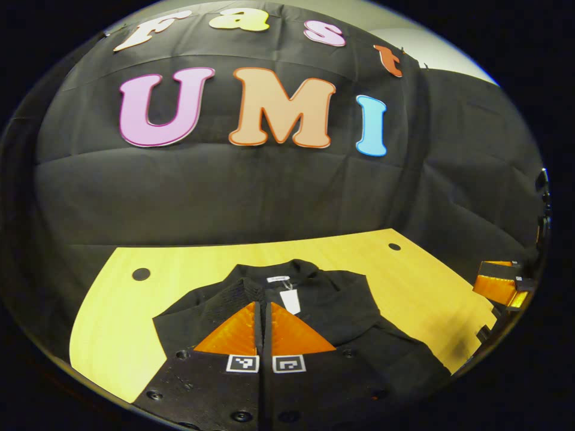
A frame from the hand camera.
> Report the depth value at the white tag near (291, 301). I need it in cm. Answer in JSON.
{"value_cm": 34.6}
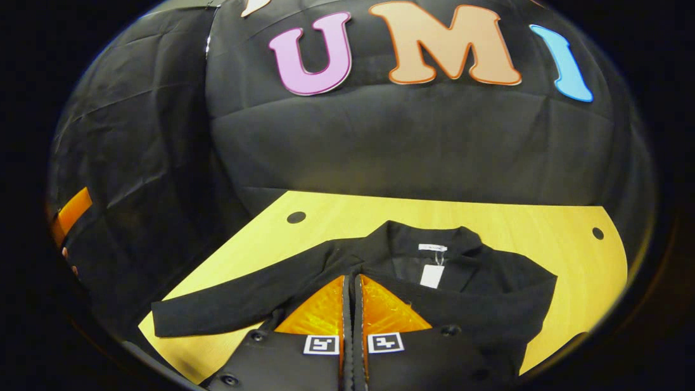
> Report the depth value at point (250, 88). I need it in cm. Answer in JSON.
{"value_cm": 62.7}
